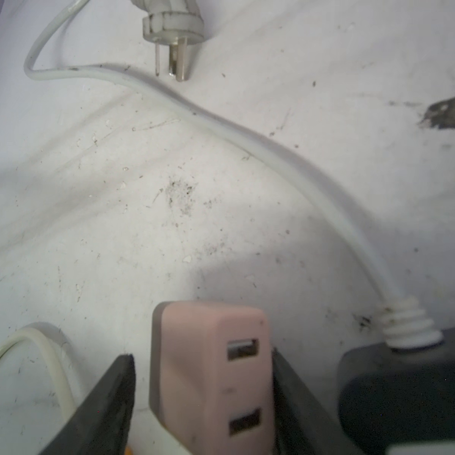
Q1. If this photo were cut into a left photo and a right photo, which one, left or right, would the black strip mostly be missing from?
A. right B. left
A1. B.

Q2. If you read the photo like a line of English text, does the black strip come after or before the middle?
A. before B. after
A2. B.

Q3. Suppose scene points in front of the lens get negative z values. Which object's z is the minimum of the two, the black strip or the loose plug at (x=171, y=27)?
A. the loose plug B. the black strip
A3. A.

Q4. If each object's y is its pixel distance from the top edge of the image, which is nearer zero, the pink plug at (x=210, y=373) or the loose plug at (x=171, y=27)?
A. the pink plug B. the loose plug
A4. B.

